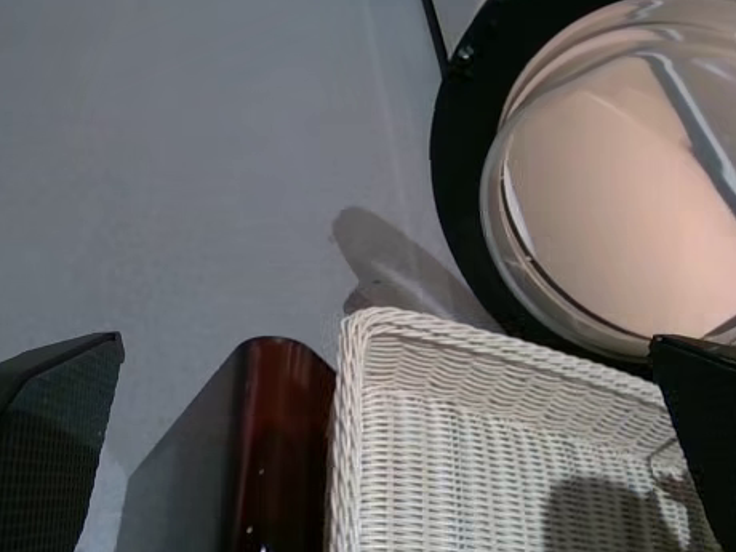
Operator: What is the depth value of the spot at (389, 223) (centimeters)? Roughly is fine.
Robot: 101 cm.
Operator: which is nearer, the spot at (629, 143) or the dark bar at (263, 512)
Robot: The dark bar at (263, 512).
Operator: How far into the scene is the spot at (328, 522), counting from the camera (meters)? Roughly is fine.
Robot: 0.32 m.
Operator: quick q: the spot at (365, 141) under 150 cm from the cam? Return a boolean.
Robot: True
